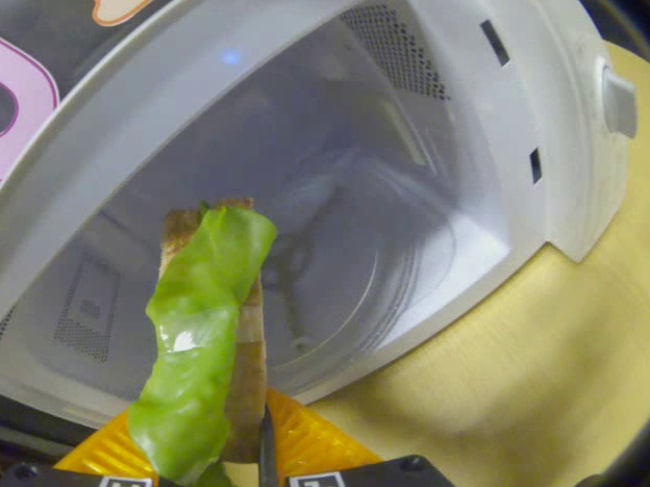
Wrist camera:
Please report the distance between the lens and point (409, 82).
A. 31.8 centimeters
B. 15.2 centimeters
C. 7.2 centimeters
B.

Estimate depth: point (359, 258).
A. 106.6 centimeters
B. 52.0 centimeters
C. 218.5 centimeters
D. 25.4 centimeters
D.

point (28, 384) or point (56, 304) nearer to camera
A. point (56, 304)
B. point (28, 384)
B.

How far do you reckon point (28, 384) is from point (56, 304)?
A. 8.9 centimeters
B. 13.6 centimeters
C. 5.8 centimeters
A.

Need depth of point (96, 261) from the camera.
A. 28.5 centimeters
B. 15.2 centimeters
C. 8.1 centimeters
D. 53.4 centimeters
A.

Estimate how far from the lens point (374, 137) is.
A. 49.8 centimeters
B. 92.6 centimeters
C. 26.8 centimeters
C.

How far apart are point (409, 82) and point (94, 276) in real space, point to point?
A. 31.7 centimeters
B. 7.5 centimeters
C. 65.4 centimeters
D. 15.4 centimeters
A.

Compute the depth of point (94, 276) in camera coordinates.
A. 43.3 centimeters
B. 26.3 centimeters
B.

